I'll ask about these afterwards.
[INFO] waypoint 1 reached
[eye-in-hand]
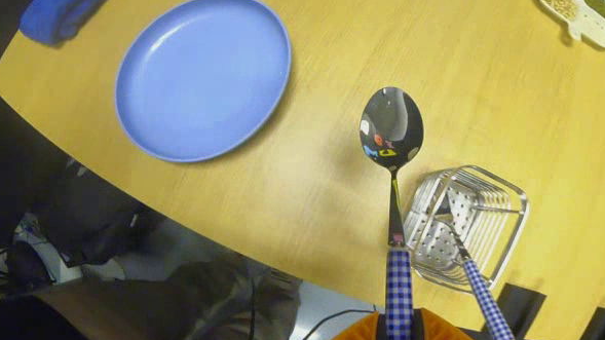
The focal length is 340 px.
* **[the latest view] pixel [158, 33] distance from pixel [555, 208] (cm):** 53
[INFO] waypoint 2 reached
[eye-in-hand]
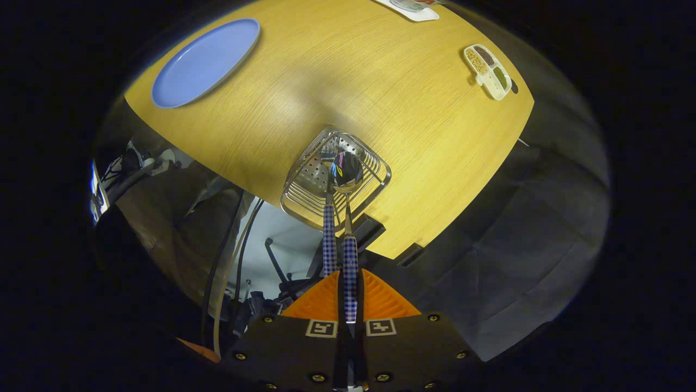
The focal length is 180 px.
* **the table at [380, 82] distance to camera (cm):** 20
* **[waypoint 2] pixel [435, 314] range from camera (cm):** 7
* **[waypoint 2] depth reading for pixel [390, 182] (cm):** 30
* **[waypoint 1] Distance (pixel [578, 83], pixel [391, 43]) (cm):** 26
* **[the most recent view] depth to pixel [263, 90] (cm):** 17
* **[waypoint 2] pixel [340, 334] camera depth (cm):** 6
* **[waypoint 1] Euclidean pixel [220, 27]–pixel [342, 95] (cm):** 18
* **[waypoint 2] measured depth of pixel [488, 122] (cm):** 26
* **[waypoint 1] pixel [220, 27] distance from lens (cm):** 36
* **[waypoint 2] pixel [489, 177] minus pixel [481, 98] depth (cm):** 12
